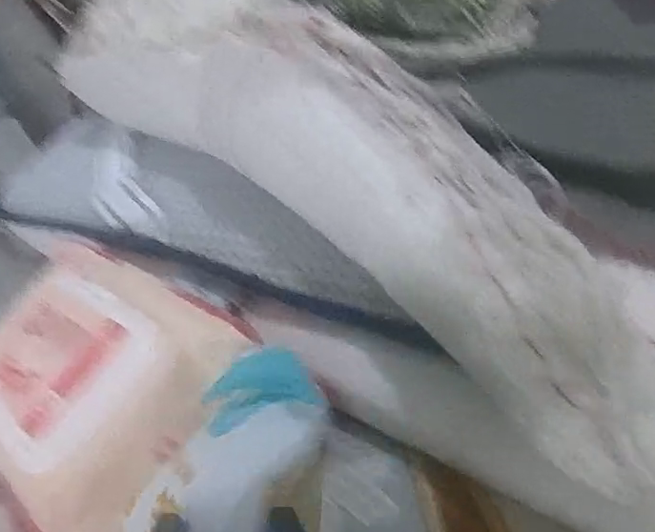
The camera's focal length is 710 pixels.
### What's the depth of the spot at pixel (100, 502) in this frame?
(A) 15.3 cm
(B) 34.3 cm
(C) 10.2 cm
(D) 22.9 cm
(D)

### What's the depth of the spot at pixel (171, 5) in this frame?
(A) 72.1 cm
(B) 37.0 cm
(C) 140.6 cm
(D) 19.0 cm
(B)

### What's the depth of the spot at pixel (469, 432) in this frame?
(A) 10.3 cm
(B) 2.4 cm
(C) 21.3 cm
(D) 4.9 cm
(C)

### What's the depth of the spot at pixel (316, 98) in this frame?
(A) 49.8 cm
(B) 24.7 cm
(B)

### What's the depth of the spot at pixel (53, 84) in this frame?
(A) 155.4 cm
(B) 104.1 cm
(A)

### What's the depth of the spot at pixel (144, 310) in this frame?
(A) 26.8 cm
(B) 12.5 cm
(A)

